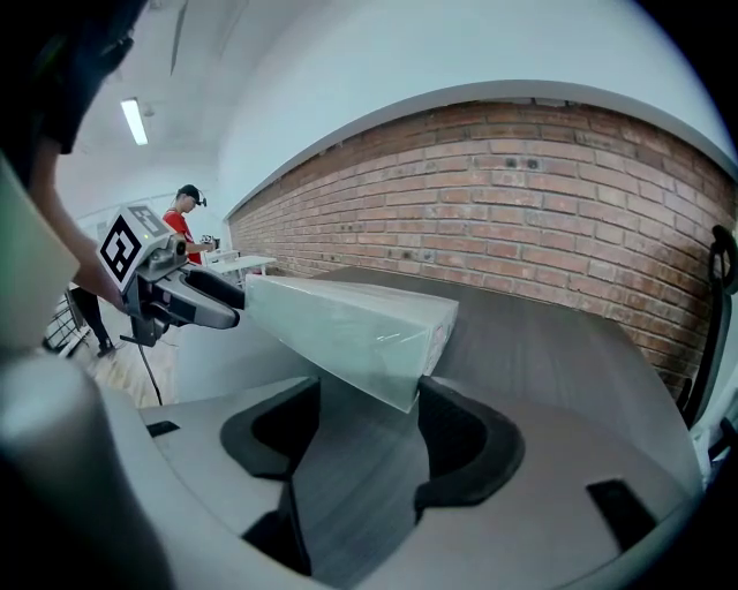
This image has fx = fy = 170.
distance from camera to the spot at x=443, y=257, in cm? Around 64.2 cm.
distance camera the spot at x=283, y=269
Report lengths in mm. Around 1612 mm.
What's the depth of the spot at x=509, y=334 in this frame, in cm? Around 31.2 cm.
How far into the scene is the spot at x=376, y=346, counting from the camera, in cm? Around 10.3 cm.
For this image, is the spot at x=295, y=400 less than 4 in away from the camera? Yes.
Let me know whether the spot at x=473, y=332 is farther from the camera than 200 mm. Yes.
